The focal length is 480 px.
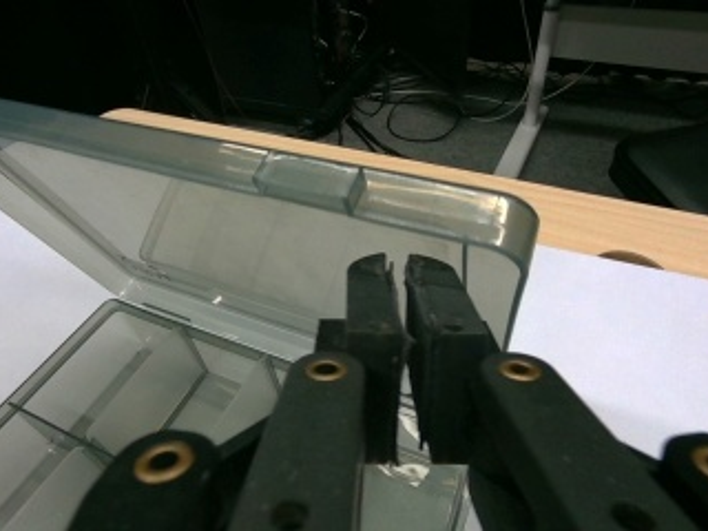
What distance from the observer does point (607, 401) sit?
23.2 centimetres

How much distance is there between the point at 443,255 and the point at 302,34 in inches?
58.97

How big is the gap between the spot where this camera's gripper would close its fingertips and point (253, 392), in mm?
120

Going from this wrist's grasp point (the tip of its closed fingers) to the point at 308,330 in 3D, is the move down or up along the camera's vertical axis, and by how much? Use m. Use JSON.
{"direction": "down", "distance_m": 0.022}

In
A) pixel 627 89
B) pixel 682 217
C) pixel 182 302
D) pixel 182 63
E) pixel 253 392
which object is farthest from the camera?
pixel 627 89

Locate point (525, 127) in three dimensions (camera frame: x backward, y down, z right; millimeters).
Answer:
(-1565, -453, 561)

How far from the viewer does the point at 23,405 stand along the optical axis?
215 millimetres

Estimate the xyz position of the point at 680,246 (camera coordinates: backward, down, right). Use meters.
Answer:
(-0.331, -0.013, 0.227)

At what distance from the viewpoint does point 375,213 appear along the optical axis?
0.084 meters

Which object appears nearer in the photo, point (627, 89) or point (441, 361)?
point (441, 361)

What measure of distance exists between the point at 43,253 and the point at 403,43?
1.662 meters

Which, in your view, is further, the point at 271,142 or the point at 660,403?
the point at 271,142

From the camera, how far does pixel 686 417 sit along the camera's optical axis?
8.78 inches

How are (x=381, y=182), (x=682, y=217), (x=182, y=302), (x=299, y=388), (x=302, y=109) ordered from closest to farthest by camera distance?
(x=299, y=388)
(x=381, y=182)
(x=182, y=302)
(x=682, y=217)
(x=302, y=109)

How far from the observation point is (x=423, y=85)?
6.214 feet

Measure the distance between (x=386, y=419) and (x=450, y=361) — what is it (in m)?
0.013

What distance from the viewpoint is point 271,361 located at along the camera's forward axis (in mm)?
216

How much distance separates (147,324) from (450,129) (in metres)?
1.563

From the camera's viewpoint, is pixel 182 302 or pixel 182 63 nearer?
pixel 182 302

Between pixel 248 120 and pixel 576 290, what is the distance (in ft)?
5.081

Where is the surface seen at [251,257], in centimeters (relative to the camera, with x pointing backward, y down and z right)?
(-16.2, -0.3, -3.4)

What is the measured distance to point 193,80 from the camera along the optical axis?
1.449 metres

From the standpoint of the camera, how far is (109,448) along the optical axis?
0.202 metres

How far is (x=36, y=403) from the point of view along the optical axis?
219 mm

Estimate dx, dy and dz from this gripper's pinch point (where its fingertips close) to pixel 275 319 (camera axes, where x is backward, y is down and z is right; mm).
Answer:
(-97, 17, -43)

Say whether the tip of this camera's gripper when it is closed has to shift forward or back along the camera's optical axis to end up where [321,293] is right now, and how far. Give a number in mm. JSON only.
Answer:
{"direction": "forward", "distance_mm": 50}

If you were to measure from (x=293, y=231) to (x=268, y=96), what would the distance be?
157.6 centimetres
